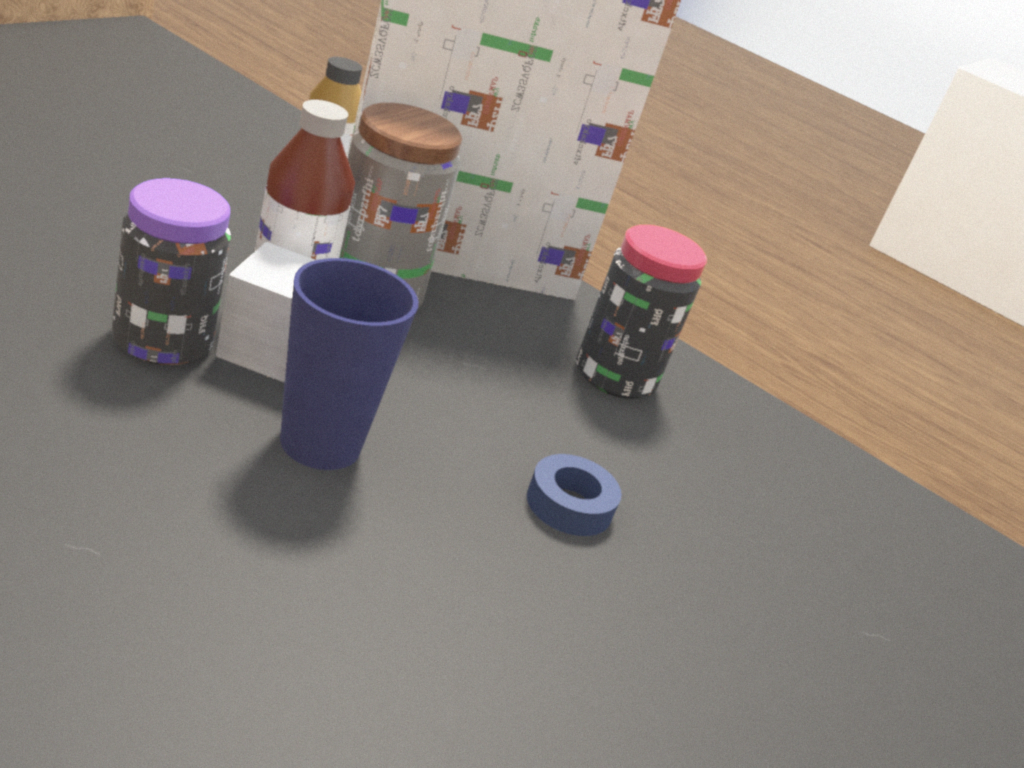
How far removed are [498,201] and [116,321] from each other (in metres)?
0.324

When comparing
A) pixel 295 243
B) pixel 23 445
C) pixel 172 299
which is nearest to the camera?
pixel 23 445

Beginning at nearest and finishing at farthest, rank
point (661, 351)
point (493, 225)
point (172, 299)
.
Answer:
1. point (172, 299)
2. point (661, 351)
3. point (493, 225)

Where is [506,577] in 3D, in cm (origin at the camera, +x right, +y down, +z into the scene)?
(-0.3, 11.3, 66.2)

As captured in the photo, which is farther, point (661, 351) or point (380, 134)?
point (661, 351)

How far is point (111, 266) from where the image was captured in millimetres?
817

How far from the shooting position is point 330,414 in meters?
0.668

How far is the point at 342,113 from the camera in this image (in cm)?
75.5

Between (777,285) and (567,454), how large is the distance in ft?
8.340

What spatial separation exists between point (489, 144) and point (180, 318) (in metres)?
0.294

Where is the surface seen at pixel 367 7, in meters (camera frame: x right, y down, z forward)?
(-0.540, -1.406, 4.243)

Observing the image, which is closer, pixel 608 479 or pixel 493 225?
pixel 608 479

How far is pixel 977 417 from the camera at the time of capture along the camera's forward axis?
2.837 metres

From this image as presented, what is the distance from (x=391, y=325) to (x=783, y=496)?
33.5 centimetres

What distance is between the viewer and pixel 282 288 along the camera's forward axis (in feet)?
2.399

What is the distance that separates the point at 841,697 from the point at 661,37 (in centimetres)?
48.7

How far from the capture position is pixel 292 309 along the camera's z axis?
65.0 cm

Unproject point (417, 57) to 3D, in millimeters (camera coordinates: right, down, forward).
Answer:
(-70, -242, 841)

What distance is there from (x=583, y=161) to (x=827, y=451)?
29.7cm

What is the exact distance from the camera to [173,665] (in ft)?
1.789

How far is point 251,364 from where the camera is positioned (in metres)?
0.758

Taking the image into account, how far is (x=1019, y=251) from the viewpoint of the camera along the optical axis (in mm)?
3362
